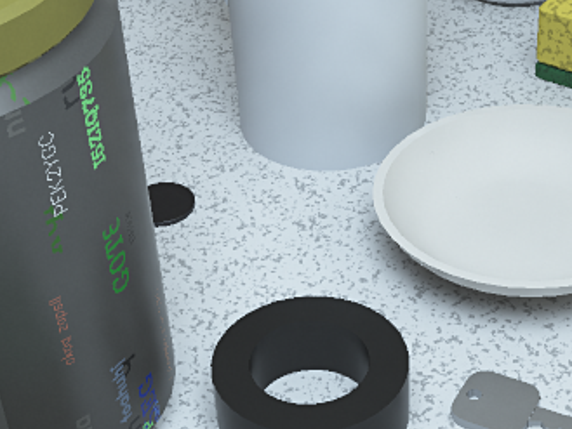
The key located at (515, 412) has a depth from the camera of 37.3 cm.
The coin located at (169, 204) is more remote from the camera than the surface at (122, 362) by 10.9 cm.
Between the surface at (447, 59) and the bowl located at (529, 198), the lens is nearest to the bowl located at (529, 198).
